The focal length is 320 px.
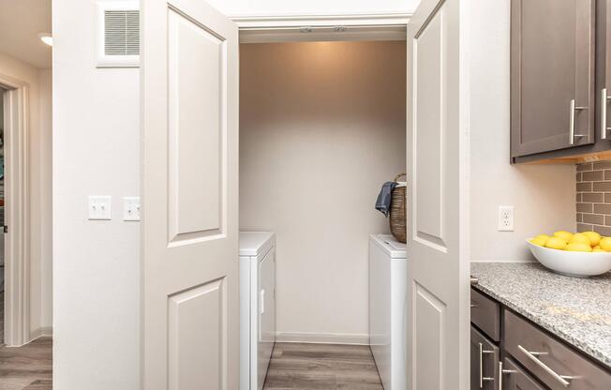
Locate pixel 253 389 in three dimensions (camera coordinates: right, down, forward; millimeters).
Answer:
(-298, 1115, 1826)

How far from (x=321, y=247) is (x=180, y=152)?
5.65 feet

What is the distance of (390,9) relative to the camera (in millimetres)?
1600

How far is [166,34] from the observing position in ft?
4.08

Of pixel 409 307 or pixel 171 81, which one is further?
pixel 409 307

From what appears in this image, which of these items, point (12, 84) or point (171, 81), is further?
point (12, 84)

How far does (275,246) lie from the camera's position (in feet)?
9.04

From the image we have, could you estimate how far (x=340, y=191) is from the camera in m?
2.75

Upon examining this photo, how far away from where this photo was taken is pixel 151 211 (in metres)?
1.19

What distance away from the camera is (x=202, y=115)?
4.60ft

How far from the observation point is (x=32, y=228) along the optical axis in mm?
2701

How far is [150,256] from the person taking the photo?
118 cm

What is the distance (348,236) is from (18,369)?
2.62 metres

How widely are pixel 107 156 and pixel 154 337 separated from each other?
959 millimetres

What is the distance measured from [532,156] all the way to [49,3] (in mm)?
2779

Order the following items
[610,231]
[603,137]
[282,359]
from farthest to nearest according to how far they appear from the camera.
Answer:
[282,359], [610,231], [603,137]

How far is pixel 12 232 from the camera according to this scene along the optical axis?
2.58 metres

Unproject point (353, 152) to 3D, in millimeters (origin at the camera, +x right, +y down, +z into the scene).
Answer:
(414, -365, 2729)

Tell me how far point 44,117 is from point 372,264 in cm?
306

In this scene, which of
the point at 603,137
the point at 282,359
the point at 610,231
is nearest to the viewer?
the point at 603,137

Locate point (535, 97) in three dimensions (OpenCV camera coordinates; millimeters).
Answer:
(1011, -426, 1399)

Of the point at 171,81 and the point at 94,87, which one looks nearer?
the point at 171,81

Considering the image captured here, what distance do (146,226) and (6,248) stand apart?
2.34m
